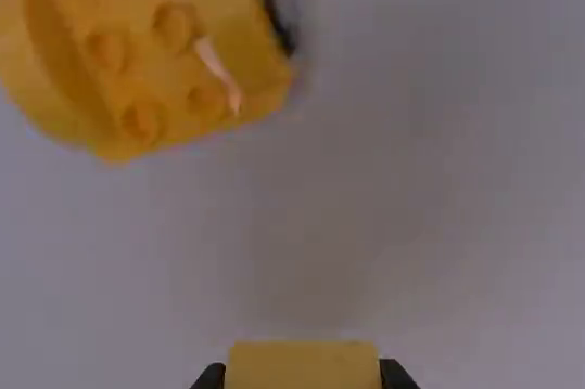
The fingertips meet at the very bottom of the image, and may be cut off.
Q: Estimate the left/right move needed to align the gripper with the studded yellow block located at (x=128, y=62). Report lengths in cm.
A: left: 3.8
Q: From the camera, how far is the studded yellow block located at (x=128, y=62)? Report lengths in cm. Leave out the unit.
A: 8.9
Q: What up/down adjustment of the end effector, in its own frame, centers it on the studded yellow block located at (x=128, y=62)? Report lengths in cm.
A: up: 6.6
